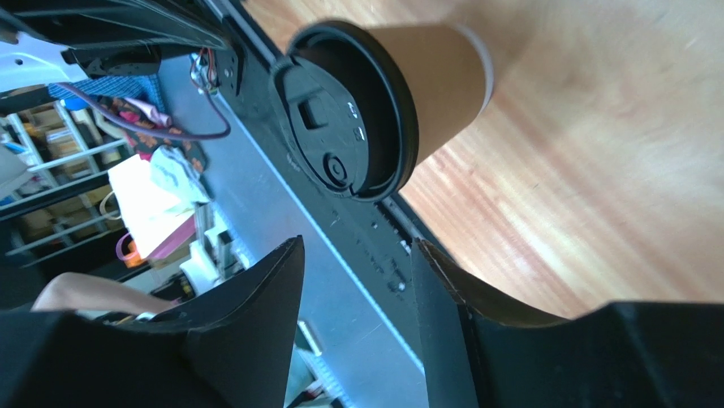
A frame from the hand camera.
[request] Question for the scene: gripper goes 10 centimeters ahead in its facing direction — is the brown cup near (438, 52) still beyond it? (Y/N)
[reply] N
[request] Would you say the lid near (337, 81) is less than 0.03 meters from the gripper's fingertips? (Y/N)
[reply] N
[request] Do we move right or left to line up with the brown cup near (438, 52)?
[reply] Right for the brown cup near (438, 52).
